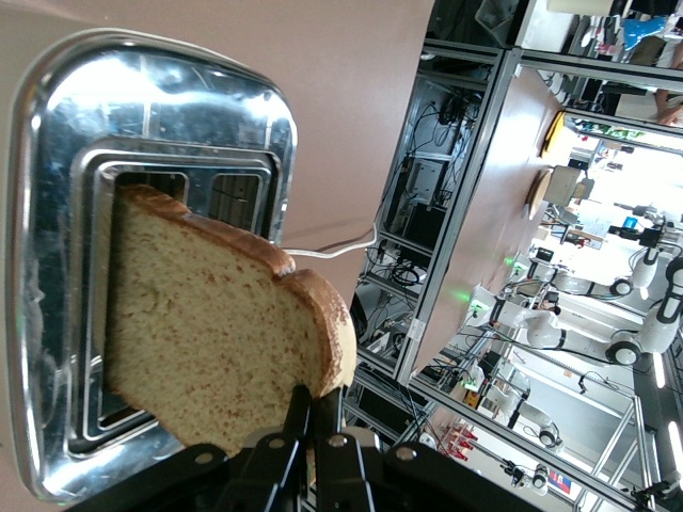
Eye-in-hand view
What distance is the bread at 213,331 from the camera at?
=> 17.3 cm.
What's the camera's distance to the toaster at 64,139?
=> 14.8 cm.
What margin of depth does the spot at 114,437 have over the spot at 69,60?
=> 7.8 cm.
